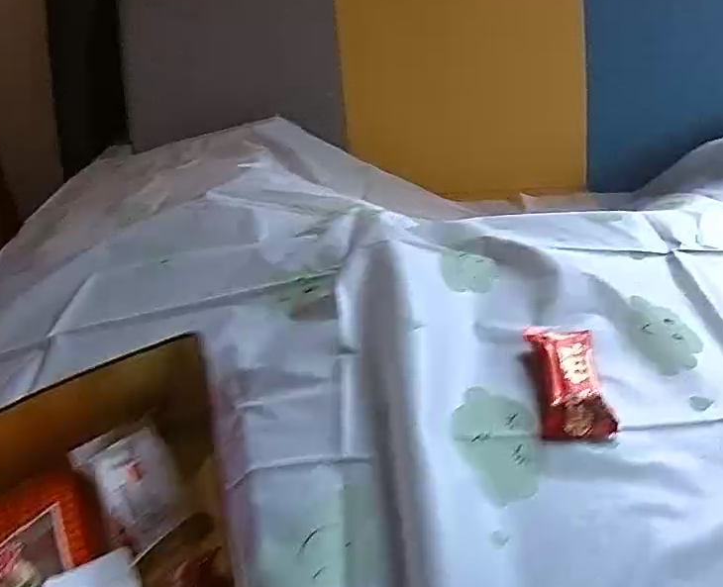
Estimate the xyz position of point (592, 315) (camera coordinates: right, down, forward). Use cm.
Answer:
(13.8, 1.0, 34.8)

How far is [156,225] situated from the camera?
1.850ft

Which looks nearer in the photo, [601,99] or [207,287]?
[207,287]

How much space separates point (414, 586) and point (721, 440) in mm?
168

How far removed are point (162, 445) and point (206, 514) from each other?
0.057 metres

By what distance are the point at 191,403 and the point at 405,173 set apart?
28.60 inches

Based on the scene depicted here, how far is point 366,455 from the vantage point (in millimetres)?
282

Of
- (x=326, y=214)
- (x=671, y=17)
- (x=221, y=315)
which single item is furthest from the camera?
(x=671, y=17)

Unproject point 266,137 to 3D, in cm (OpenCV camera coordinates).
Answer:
(-13.8, -22.4, 84.0)

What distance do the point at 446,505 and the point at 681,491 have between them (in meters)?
0.107

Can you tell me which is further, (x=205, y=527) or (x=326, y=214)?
(x=326, y=214)

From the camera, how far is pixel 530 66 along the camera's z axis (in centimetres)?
90.1

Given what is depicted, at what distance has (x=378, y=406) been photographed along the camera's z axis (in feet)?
1.006

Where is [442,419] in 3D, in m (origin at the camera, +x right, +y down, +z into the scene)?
(0.038, 0.060, 0.285)

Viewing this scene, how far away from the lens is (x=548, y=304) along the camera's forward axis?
0.362 meters

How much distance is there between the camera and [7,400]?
0.395m

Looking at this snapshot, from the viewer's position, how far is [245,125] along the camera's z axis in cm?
90.1

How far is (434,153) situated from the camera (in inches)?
38.14

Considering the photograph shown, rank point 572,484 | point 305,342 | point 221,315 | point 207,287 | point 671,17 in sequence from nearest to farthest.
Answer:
point 572,484 < point 305,342 < point 221,315 < point 207,287 < point 671,17

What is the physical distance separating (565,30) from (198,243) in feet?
2.224

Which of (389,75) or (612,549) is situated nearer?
(612,549)

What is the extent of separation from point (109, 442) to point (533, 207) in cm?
75.0

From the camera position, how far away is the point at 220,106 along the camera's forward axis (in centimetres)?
97.0
